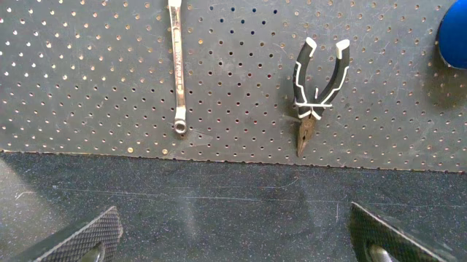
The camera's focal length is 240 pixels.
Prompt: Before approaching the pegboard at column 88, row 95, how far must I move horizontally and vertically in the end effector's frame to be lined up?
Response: 20.9cm to the left / 2.7cm down

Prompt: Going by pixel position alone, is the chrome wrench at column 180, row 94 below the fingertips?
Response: no

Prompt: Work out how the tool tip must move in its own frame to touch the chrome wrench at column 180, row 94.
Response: 8.0cm to the left / 2.4cm down / 23.3cm forward

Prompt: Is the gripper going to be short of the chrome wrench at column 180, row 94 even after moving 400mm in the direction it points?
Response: no

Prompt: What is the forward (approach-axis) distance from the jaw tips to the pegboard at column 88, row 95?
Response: approx. 23.1cm

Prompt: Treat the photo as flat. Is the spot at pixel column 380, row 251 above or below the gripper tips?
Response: below

